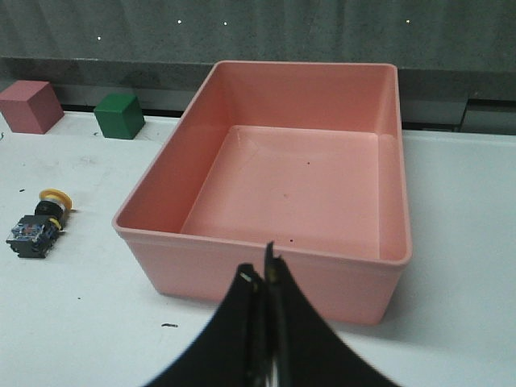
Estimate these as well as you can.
the green cube located at [118, 114] breadth - 2.5 inches
the green cube located at [118, 114] depth estimate - 22.9 inches
the pink cube located at [31, 109] camera range - 24.0 inches
